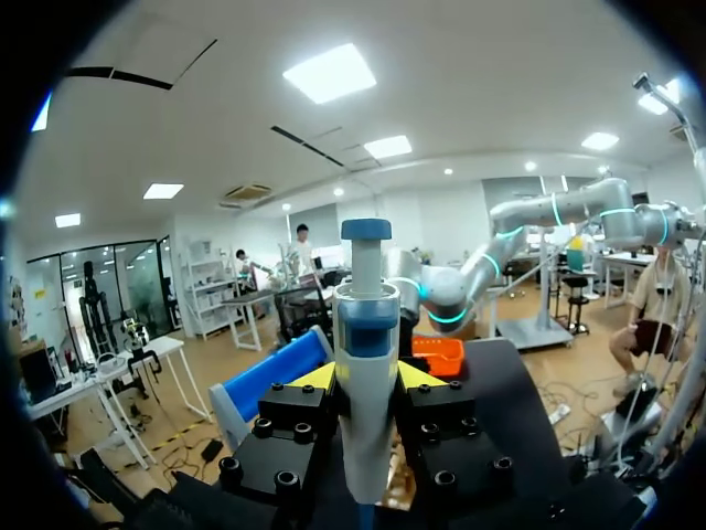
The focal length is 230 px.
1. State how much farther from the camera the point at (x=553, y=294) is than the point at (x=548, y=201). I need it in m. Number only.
2.70
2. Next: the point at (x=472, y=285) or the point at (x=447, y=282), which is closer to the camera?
point at (x=447, y=282)
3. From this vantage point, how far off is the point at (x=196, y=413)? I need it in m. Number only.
1.46
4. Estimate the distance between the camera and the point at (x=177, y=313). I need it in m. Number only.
4.40
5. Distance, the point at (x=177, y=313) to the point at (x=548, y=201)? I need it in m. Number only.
6.57
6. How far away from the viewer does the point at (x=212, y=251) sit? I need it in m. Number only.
4.23
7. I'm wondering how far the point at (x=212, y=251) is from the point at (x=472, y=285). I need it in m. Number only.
5.10
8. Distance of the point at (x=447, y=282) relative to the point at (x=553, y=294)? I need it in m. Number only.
4.21
